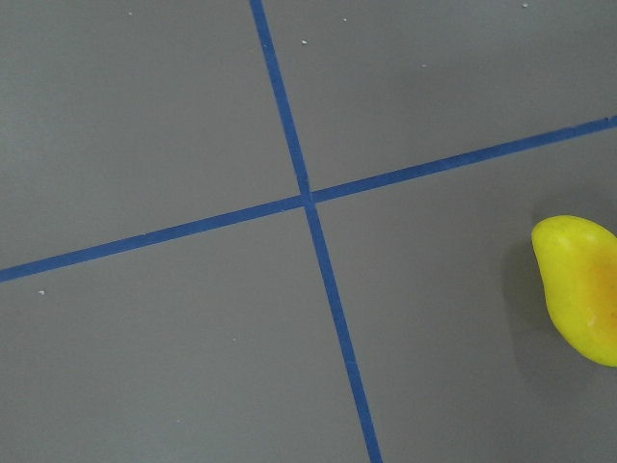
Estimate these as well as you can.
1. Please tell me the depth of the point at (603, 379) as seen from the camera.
389mm
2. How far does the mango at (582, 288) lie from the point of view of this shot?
344mm
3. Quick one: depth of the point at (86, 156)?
386mm
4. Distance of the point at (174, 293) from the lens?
384mm
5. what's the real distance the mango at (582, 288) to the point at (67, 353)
423mm
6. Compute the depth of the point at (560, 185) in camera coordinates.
393mm
